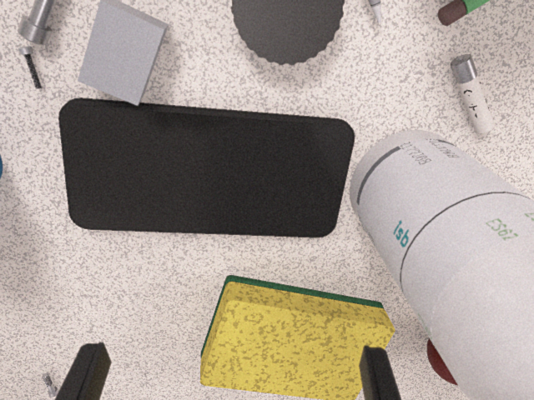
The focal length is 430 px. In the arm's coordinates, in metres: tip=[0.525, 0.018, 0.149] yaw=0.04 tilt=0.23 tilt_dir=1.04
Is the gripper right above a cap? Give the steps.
Cap: at (287, 27)
Going straight down, the gripper lands at: (224, 184)
Gap right in the picture ~ 0.030 m
Gap up in the picture ~ 0.082 m
Picture right, in the arm's axes = (cos(yaw), sin(yaw)) = (cos(0.04), sin(0.04)) = (0.999, 0.040)
Picture up, in the arm's axes = (-sin(yaw), cos(yaw)) = (-0.040, 0.999)
Move = gap right * picture right + gap up * picture up = 0.030 * (0.999, 0.040) + 0.082 * (-0.040, 0.999) = (0.027, 0.083) m
New position = tip + move = (0.525, 0.018) + (0.027, 0.083) = (0.552, 0.101) m
Distance to move = sqrt(0.027**2 + 0.083**2) = 0.087 m
Lined up (within 0.02 m)? 0.087 >= 0.02, so no
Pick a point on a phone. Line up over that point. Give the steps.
Phone: at (202, 169)
Going straight down, the gripper lands at: (224, 184)
Gap right in the picture ~ -0.011 m
Gap up in the picture ~ 0.009 m
Picture right, in the arm's axes = (cos(yaw), sin(yaw)) = (cos(0.04), sin(0.04)) = (0.999, 0.040)
Picture up, in the arm's axes = (-sin(yaw), cos(yaw)) = (-0.040, 0.999)
Move = gap right * picture right + gap up * picture up = -0.011 * (0.999, 0.040) + 0.009 * (-0.040, 0.999) = (-0.011, 0.009) m
New position = tip + move = (0.525, 0.018) + (-0.011, 0.009) = (0.514, 0.027) m
Distance to move = sqrt((-0.011)**2 + 0.009**2) = 0.014 m
Lined up already (within 0.02 m)? 0.014 < 0.02, so yes
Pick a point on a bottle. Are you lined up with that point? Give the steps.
Bottle: at (455, 256)
Going straight down, the gripper lands at: (224, 184)
Gap right in the picture ~ 0.082 m
Gap up in the picture ~ 0.013 m (measured parallel to the ground, though from here the point appears below the landing spot)
Picture right, in the arm's axes = (cos(yaw), sin(yaw)) = (cos(0.04), sin(0.04)) = (0.999, 0.040)
Picture up, in the arm's axes = (-sin(yaw), cos(yaw)) = (-0.040, 0.999)
Move = gap right * picture right + gap up * picture up = 0.082 * (0.999, 0.040) + 0.013 * (-0.040, 0.999) = (0.081, 0.016) m
New position = tip + move = (0.525, 0.018) + (0.081, 0.016) = (0.606, 0.034) m
Distance to move = sqrt(0.081**2 + 0.016**2) = 0.083 m
Lined up (within 0.02 m)? 0.083 >= 0.02, so no
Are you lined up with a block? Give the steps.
Block: at (122, 51)
Going straight down, the gripper lands at: (224, 184)
Gap right in the picture ~ -0.041 m
Gap up in the picture ~ 0.072 m
Picture right, in the arm's axes = (cos(yaw), sin(yaw)) = (cos(0.04), sin(0.04)) = (0.999, 0.040)
Picture up, in the arm's axes = (-sin(yaw), cos(yaw)) = (-0.040, 0.999)
Move = gap right * picture right + gap up * picture up = -0.041 * (0.999, 0.040) + 0.072 * (-0.040, 0.999) = (-0.044, 0.070) m
New position = tip + move = (0.525, 0.018) + (-0.044, 0.070) = (0.481, 0.088) m
Distance to move = sqrt((-0.044)**2 + 0.070**2) = 0.083 m
Lined up (within 0.02 m)? 0.083 >= 0.02, so no
